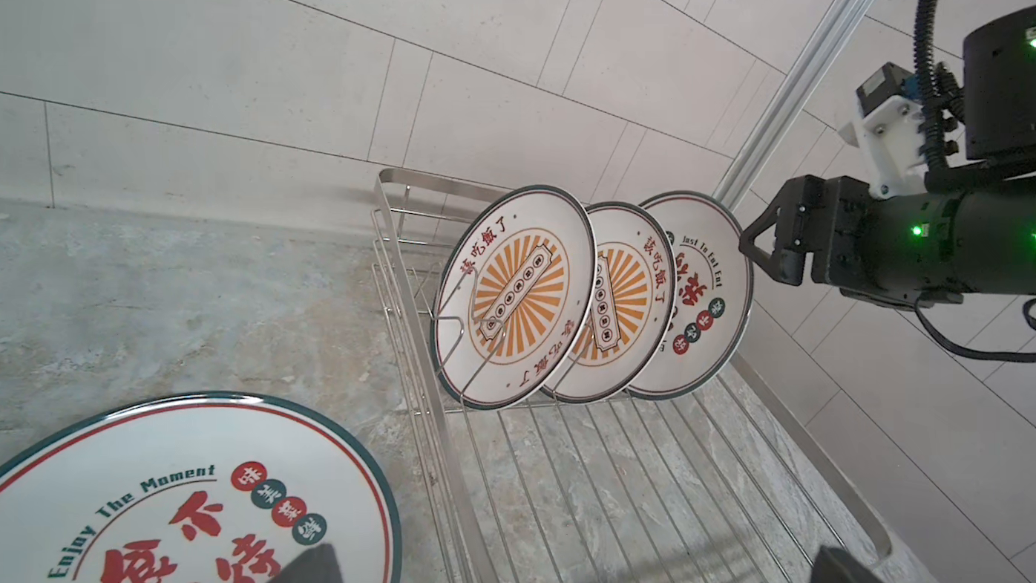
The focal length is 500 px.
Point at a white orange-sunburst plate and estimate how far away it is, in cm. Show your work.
Location: (519, 272)
Opposite edges: (461, 402), (564, 192)
Span in pixels = √((564 − 461)² + (402 − 192)²) = 234 px
Real span ≈ 17.8 cm
Distance = focal length × real span / span in pixels = 500 × 17.8 / 234 = 38.0 cm
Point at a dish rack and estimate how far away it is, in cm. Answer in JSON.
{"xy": [633, 523], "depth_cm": 41.7}
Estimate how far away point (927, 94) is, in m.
0.27
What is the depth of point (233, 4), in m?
0.40
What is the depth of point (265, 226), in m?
0.51
